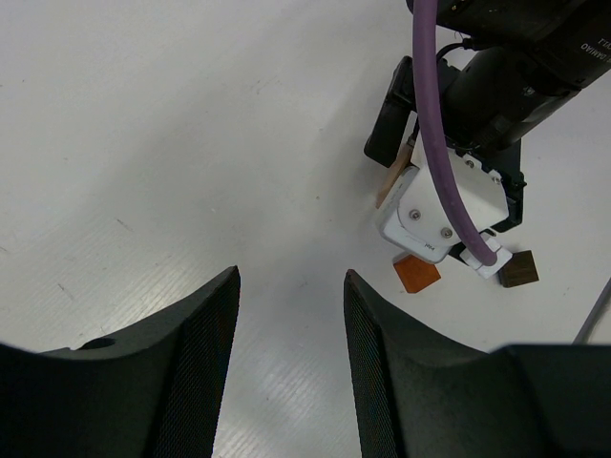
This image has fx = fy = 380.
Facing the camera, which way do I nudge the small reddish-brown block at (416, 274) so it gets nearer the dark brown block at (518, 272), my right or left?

Left

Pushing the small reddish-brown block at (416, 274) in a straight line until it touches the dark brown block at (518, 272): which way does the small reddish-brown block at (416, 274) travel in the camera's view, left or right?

Right

